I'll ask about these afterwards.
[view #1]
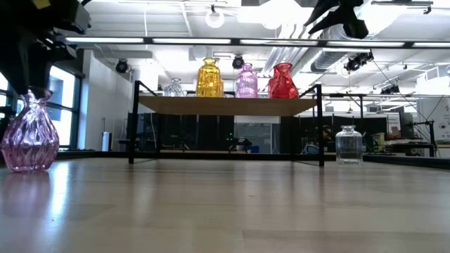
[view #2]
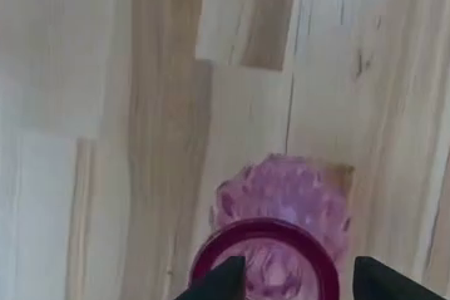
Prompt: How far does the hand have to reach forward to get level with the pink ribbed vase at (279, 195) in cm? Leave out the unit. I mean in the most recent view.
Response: 9.8

